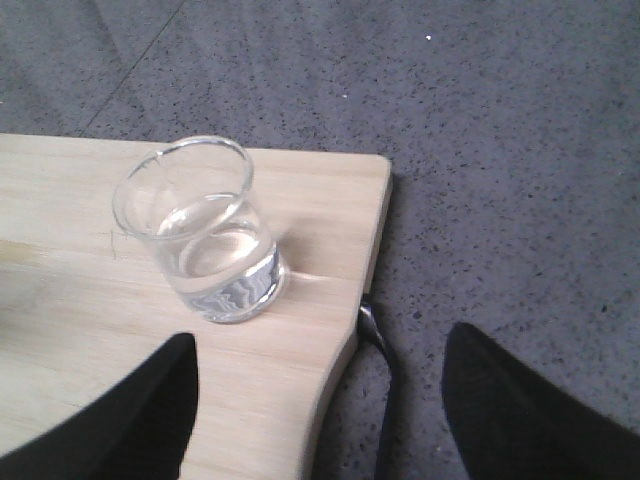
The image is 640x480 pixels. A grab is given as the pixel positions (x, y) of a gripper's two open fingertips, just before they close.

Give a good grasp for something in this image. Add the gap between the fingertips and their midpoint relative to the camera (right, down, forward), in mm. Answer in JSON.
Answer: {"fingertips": [[121, 280], [293, 198]], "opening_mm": 71, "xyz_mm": [-43, 3, 188]}

